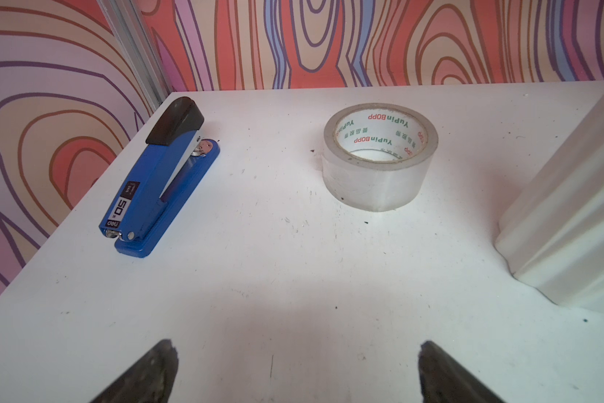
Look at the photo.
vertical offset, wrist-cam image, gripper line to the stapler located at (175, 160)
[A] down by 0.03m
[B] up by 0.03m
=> [B]
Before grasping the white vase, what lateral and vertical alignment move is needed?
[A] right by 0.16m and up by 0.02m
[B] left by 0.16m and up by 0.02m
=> [A]
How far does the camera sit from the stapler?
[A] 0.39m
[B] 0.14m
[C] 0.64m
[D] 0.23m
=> [D]
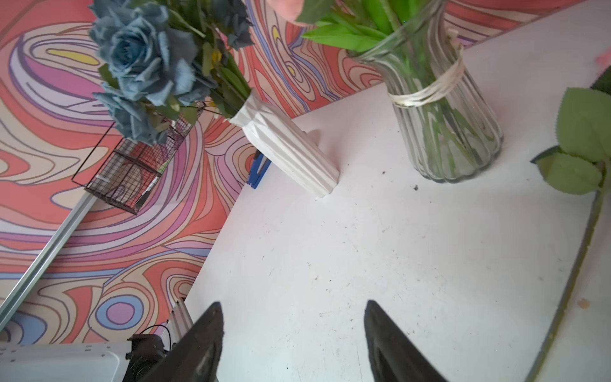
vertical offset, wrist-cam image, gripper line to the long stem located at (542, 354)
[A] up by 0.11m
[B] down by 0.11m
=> [B]
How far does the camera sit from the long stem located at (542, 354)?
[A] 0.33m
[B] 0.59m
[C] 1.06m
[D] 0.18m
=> [D]
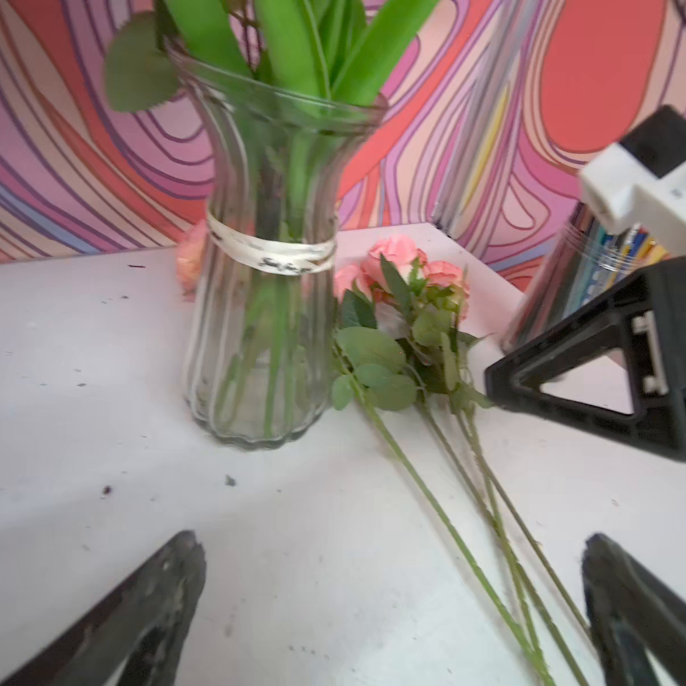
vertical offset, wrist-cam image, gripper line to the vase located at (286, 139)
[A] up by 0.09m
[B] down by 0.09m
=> [A]
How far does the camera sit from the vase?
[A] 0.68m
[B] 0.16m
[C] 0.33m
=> [B]
